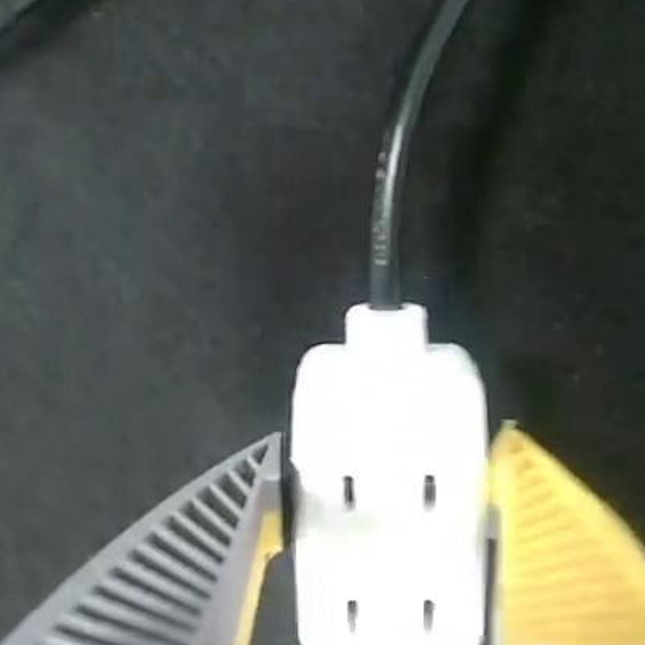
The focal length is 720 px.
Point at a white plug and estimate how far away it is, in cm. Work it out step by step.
Position in the image: (387, 411)
Endpoints: (297, 480), (484, 480)
Apparent size = 484 - 297 = 187 px
True size ≈ 2.8 cm
Depth = focal length × true size / apparent size = 720 × 2.8 / 187 = 10.8 cm
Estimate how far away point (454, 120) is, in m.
0.120
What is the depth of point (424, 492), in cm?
10.6
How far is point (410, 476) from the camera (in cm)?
10.5
